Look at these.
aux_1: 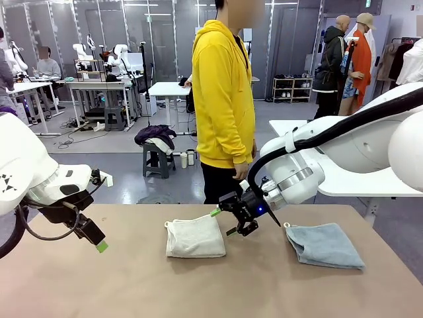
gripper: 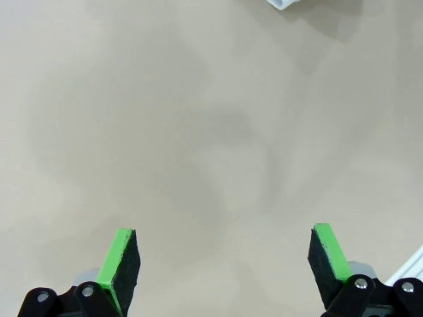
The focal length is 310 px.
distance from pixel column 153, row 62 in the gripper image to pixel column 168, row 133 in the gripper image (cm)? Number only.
6.6
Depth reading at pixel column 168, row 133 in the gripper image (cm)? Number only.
27.3
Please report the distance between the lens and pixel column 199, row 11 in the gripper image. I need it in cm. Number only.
26.4
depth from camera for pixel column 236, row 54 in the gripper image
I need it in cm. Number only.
26.8
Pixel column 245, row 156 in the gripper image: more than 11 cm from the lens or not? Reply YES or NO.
YES
